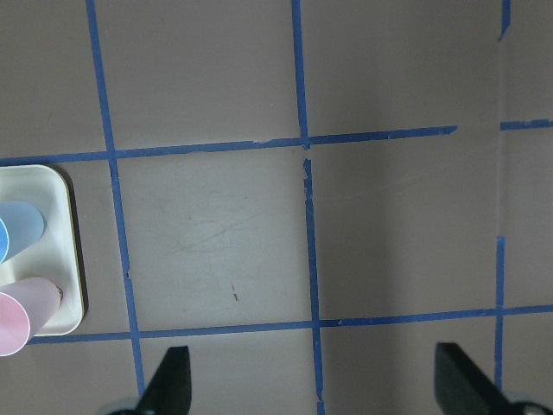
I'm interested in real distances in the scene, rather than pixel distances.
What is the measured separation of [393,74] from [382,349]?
13.87 inches

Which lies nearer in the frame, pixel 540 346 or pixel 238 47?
pixel 238 47

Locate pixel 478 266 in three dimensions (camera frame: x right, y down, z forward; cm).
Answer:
(25.6, 7.4, 51.5)

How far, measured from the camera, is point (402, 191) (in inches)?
19.70

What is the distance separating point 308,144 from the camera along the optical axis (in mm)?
492

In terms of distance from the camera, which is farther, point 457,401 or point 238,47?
point 238,47

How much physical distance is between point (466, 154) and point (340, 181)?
157 mm

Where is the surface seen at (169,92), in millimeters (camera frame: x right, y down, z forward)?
(-131, -141, 483)

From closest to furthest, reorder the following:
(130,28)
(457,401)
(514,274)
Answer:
(457,401) → (130,28) → (514,274)

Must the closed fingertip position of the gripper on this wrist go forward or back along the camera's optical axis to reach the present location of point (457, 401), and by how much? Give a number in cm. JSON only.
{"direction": "back", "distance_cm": 3.4}

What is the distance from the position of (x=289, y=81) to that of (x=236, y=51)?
71 millimetres

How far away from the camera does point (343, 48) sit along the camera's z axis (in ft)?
1.554

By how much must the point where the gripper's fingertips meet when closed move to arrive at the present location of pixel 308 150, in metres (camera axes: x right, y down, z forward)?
(0.023, -0.129, 0.333)

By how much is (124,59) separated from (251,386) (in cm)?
45.0

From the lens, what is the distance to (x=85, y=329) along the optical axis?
0.533 metres

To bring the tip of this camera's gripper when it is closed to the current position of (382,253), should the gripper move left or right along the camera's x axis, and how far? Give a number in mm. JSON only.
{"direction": "right", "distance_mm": 120}

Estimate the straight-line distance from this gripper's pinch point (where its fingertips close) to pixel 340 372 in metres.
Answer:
0.419

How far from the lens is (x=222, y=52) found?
0.475 m

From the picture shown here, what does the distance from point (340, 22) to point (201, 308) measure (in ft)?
1.294

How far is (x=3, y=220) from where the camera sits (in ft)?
1.400

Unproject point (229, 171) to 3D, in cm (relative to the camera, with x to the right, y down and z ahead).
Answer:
(-6.2, -4.7, 49.8)

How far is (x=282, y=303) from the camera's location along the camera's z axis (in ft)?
1.723

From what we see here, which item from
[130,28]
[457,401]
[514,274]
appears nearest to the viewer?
[457,401]

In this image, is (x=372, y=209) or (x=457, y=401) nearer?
(x=457, y=401)

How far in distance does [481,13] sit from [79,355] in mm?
664

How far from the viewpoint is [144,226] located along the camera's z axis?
51.0 cm

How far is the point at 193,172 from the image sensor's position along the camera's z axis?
0.498m
